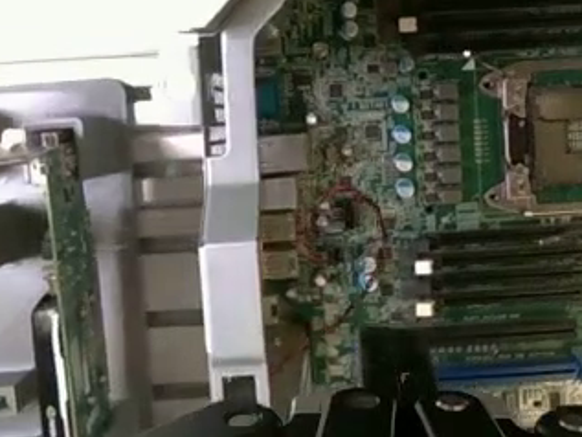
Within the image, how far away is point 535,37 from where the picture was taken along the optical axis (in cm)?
33.9

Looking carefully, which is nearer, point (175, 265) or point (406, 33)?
point (406, 33)

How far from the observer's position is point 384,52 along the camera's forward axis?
1.132 ft

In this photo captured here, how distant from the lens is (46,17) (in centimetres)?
37.1

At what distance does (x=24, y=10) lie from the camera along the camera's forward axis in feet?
1.22

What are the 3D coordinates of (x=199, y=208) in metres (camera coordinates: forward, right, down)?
(0.383, -0.048, -0.006)

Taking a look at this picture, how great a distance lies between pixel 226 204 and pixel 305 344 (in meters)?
0.15

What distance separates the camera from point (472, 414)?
0.352ft

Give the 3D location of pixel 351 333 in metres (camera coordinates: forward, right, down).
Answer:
(0.366, 0.031, 0.057)

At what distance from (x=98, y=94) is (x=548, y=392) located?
27.2cm

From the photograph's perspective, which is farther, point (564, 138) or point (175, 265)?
point (175, 265)

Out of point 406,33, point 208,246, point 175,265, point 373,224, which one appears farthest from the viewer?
point 175,265

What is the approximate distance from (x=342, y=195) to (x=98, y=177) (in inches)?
4.97

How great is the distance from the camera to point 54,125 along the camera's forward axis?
1.090ft

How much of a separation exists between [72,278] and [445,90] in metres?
0.19

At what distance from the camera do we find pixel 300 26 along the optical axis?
0.35m

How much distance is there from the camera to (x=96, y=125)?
1.134 feet

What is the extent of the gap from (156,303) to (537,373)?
7.78 inches

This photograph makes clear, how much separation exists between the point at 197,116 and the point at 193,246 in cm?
17.3

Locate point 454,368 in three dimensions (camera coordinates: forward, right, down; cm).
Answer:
(36.4, 8.2, 7.4)

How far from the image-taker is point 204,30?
0.21 metres

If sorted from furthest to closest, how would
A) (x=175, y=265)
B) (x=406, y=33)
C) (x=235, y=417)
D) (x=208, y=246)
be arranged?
1. (x=175, y=265)
2. (x=406, y=33)
3. (x=208, y=246)
4. (x=235, y=417)

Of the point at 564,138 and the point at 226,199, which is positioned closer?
the point at 226,199
